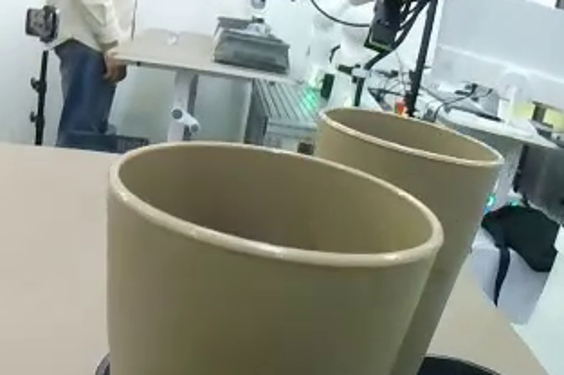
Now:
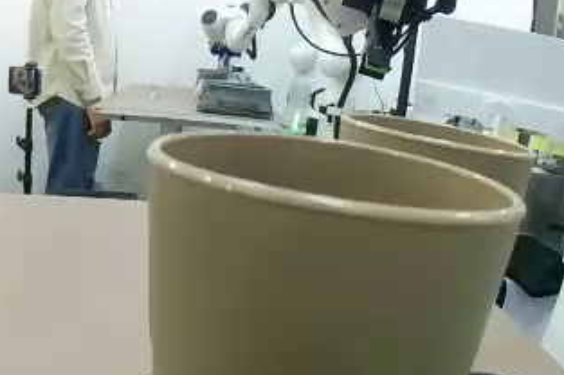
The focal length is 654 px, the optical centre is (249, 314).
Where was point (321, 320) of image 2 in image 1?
[244, 340]
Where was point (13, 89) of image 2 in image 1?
[30, 31]
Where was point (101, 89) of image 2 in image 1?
[119, 33]
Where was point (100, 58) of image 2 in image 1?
[119, 2]
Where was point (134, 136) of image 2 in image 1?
[149, 81]
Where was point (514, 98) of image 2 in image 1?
[532, 70]
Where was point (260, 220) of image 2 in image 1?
[195, 255]
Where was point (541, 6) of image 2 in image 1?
out of view
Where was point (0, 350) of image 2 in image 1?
out of view
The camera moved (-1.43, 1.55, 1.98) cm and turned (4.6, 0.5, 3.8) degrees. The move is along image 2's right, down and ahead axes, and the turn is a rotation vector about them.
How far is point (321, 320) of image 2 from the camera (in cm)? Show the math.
In image 1: (244, 340)
Lens distortion: small
With the camera's turn undone = (244, 340) rotated by (-4.6, -0.5, -3.8) degrees = (242, 393)
Disparity in x = 242 - 321 = -79 px
Pixels from centre = 242 - 249 = -7 px
Depth = (focal length * move right - pixels from centre * move ahead) / disparity = (654 * (-1.43) - (-7) * 1.98) / (-79) = (-935.22 - (-13.86)) / (-79) = -921.36 / (-79) = 11.7 cm
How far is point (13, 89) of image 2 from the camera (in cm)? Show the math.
In image 1: (30, 31)
Lens distortion: too large to triangulate
Depth ≈ 161.1 cm
